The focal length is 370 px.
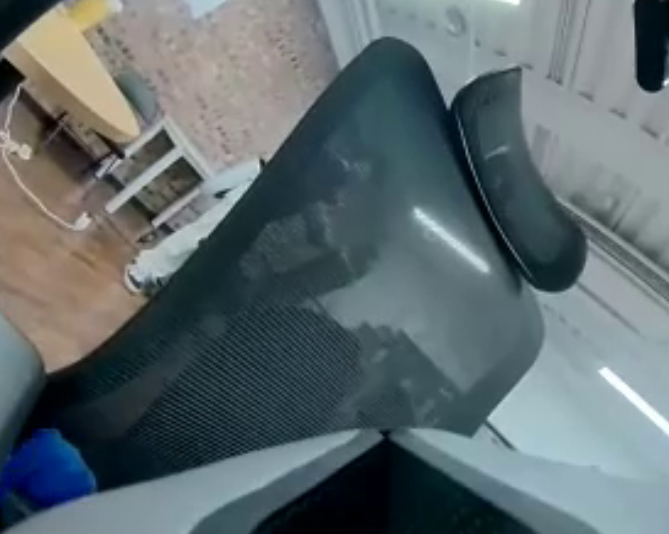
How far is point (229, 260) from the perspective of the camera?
0.26 metres

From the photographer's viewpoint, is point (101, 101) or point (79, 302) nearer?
point (101, 101)

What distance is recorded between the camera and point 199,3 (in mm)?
2200

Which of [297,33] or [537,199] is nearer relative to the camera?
[537,199]

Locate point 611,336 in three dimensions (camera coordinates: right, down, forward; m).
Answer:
(2.573, 0.706, 2.893)

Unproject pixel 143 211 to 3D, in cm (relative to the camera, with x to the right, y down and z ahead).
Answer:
(-152.1, -41.7, 278.1)

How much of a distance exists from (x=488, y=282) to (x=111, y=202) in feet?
8.47

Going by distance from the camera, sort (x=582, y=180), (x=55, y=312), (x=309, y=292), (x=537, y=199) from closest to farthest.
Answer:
(x=309, y=292)
(x=537, y=199)
(x=55, y=312)
(x=582, y=180)

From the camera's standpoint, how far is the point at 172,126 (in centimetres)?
247.2

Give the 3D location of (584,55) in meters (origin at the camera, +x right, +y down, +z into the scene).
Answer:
(1.458, -1.252, 1.675)

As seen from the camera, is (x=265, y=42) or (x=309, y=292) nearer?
(x=309, y=292)

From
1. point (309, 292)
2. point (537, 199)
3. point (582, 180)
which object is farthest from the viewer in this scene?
point (582, 180)

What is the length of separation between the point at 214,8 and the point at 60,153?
1.46 m

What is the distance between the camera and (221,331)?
0.871ft

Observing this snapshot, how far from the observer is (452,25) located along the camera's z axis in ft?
6.07

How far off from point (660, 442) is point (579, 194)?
2998 millimetres

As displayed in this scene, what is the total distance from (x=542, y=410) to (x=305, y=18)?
4.53 meters

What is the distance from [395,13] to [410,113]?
119.77 inches

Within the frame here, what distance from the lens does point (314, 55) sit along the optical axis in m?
3.00

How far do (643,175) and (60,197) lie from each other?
3380mm

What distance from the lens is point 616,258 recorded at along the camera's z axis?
7.231 feet

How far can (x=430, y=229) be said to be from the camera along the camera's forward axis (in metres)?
0.36

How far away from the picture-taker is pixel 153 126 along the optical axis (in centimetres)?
240.0
